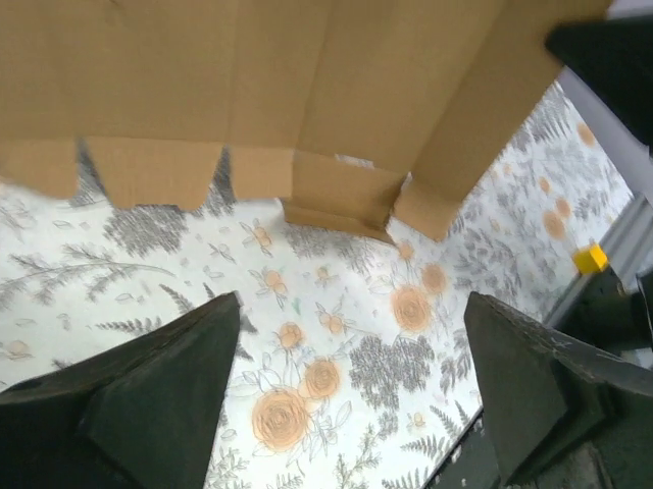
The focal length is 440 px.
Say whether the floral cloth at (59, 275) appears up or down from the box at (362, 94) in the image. down
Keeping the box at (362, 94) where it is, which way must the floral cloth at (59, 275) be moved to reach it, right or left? right
